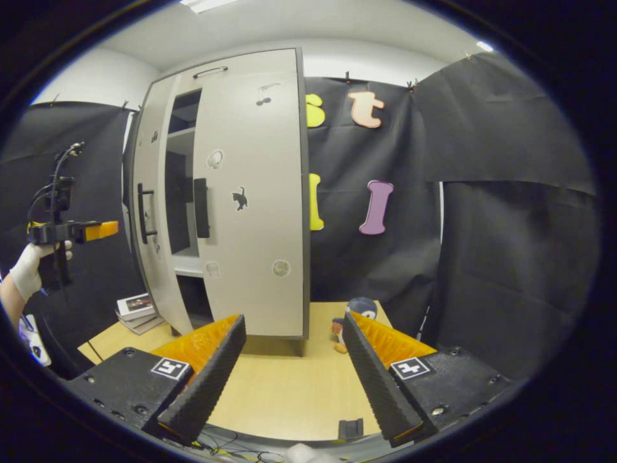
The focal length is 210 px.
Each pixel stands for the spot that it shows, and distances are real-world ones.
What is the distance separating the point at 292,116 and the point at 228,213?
0.28m

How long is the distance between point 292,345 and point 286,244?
43.4 centimetres

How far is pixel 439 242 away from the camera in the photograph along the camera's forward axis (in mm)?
937

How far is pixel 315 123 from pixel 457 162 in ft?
2.26

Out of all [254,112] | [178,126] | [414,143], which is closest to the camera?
[254,112]

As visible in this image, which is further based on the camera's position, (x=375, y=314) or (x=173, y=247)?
(x=173, y=247)

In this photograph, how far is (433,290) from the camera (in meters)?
0.96

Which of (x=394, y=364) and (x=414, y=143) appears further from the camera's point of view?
(x=414, y=143)

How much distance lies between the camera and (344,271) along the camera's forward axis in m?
1.00

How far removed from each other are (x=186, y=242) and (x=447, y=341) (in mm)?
1290

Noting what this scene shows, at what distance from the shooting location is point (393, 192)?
0.92m

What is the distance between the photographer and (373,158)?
2.924 ft

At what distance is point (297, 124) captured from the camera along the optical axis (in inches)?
15.67

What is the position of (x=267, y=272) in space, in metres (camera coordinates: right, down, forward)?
(-0.092, 0.105, 0.453)

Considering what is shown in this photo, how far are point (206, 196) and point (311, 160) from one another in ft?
2.09

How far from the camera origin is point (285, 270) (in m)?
0.46

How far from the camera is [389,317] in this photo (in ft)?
3.39

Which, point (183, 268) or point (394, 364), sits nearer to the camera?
point (394, 364)

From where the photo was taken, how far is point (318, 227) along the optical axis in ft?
3.12

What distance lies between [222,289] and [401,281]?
898 millimetres

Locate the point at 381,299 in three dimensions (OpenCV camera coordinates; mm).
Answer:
(400, 412, 1010)

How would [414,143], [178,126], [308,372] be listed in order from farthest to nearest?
[414,143], [178,126], [308,372]

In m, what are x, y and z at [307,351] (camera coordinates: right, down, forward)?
(0.006, 0.442, 0.569)
